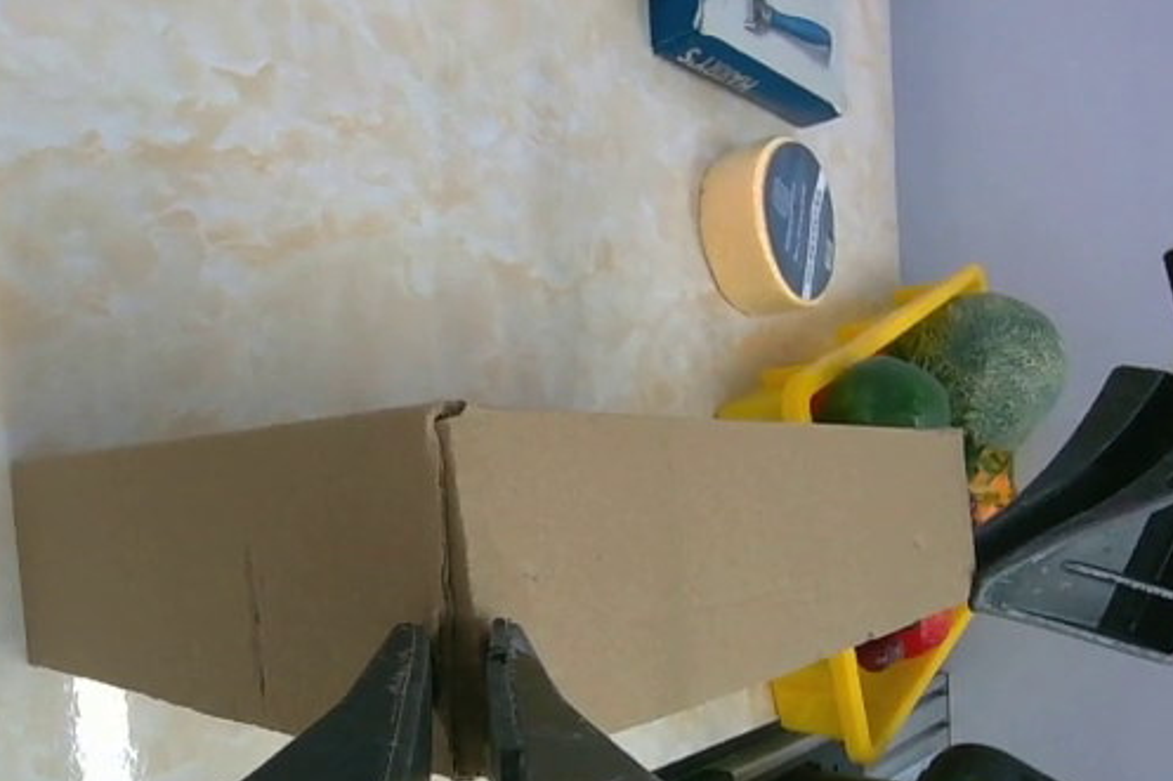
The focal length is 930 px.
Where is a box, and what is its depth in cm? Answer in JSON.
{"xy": [680, 560], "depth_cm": 18.5}
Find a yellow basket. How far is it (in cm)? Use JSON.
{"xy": [836, 701], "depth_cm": 55.6}
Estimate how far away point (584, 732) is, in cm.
9.7
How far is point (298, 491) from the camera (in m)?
0.165
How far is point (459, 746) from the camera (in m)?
0.142
